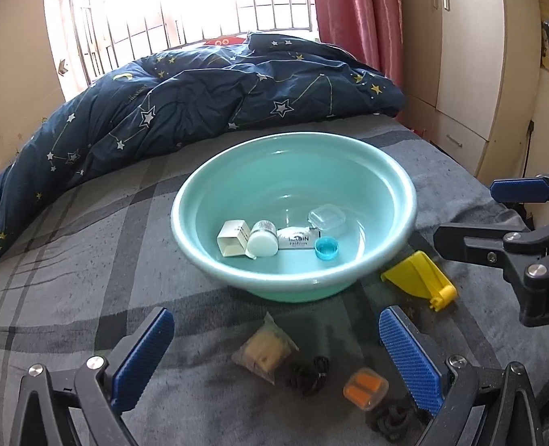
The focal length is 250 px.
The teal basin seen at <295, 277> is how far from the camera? Maybe 0.171 m.
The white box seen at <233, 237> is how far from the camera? Maybe 0.296 m.
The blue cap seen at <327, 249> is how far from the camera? Maybe 0.303 m.
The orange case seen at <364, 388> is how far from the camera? Maybe 0.170 m.
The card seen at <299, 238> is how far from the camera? Maybe 0.326 m.
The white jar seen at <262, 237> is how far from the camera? Maybe 0.294 m.
